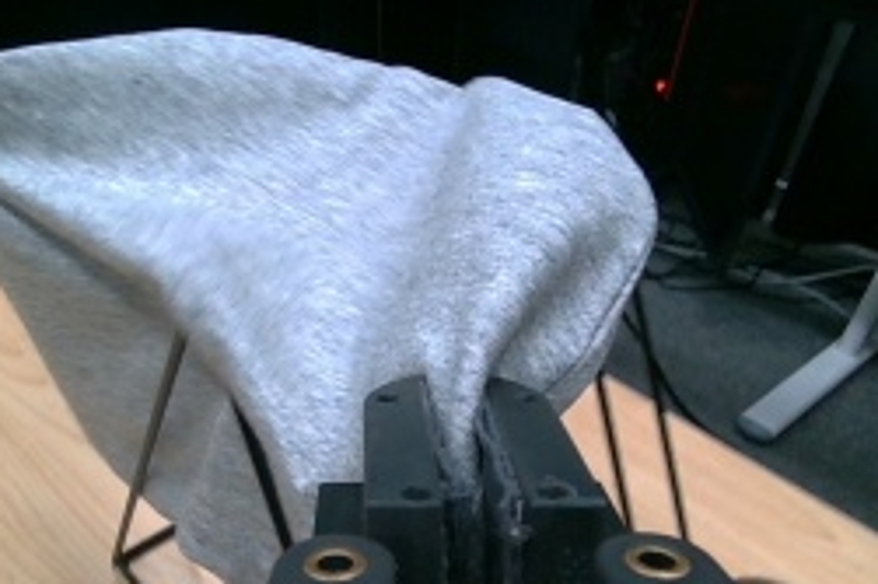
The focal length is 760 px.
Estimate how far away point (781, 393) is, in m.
1.390
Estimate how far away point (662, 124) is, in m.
1.894
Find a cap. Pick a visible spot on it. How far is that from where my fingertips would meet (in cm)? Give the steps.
Where the fingertips would meet: at (447, 432), depth ≈ 11.2 cm
Cap: at (313, 232), depth ≈ 17.8 cm
Forward = object depth − fingertip depth = 17.8 − 11.2 = 6.6 cm
Right of the fingertips ≈ -2.6 cm
Down from the fingertips ≈ -4.3 cm
Total distance = √(forward² + right² + down²) = √(6.6² + (-2.6)² + (-4.3)²) = 8.3 cm
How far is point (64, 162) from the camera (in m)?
0.190
